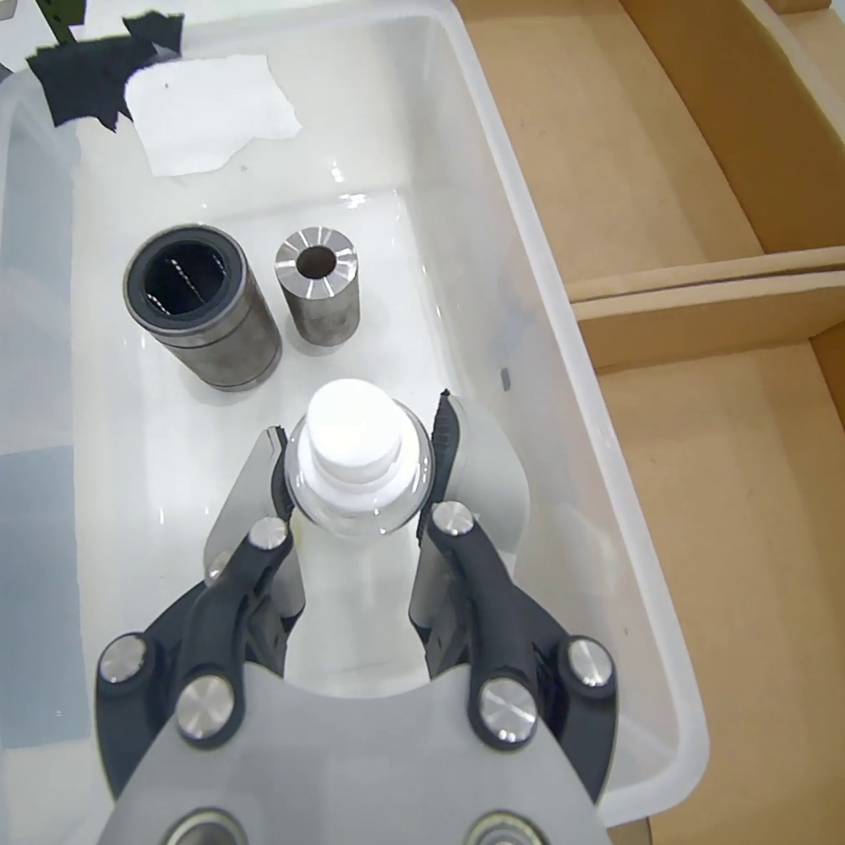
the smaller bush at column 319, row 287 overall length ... 6.0 cm
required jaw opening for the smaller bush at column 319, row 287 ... 3.4 cm
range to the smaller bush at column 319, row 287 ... 18.0 cm
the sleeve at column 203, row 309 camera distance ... 15.7 cm
